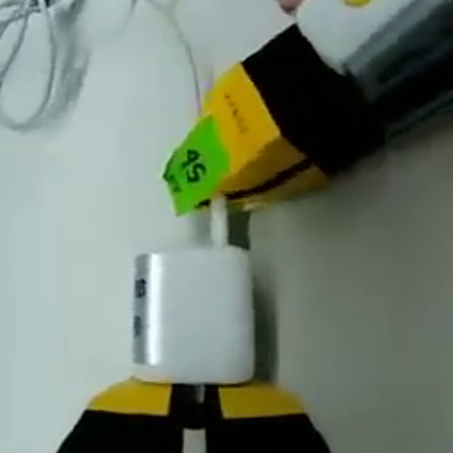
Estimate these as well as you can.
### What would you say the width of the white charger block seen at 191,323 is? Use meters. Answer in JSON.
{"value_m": 0.032}

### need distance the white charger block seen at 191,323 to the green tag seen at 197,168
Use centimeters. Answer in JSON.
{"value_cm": 4.8}

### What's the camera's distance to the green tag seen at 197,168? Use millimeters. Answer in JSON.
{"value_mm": 118}

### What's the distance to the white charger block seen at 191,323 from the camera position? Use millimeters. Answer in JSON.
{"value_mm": 95}

